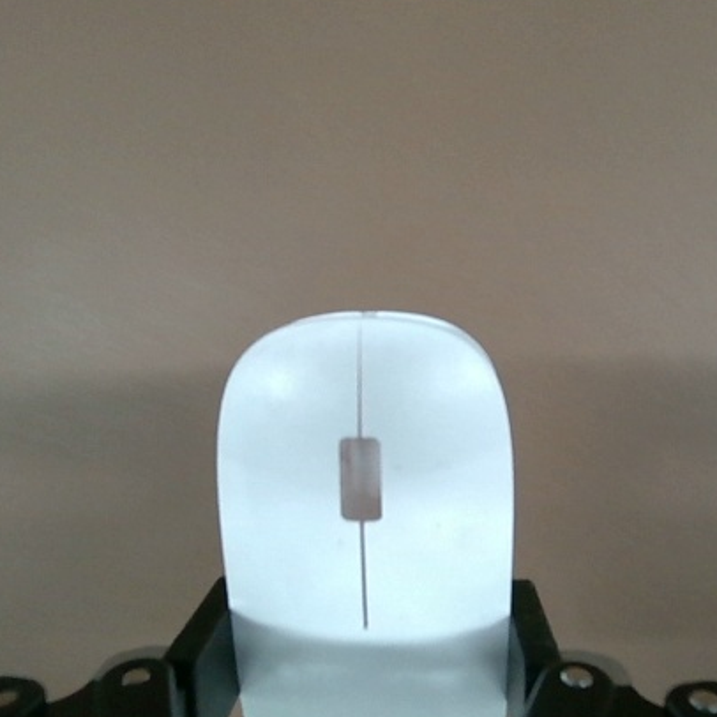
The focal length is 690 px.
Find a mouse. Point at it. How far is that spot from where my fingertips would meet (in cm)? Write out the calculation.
Where the fingertips would meet: at (374, 635), depth ~ 16.4 cm
Mouse: at (366, 449), depth ~ 12.2 cm
Forward = object depth - fingertip depth = 12.2 - 16.4 = -4.2 cm
Right of the fingertips ~ 0.1 cm
Down from the fingertips ~ -4.9 cm
Straight-line distance = sqrt(forward**2 + right**2 + down**2) = sqrt((-4.2)**2 + 0.1**2 + (-4.9)**2) = 6.5 cm
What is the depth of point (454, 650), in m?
0.132
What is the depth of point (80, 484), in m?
0.286
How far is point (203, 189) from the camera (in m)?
0.278
